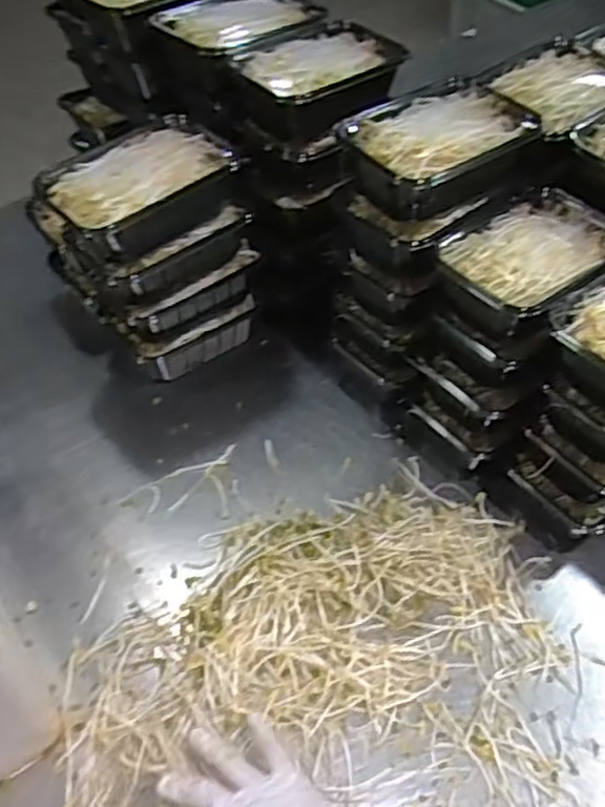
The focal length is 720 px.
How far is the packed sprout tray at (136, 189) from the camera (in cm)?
73.9
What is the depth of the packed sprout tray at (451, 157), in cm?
69.9
